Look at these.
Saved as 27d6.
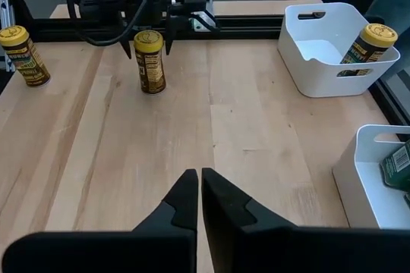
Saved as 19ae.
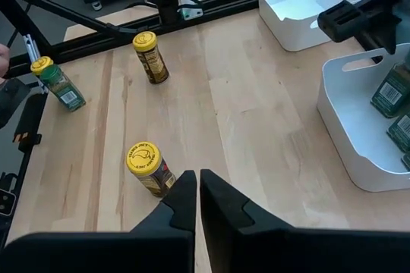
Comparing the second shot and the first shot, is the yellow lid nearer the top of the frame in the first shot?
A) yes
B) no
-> A
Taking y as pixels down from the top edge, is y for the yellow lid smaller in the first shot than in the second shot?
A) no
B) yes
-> B
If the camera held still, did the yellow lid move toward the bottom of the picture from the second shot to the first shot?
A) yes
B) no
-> B
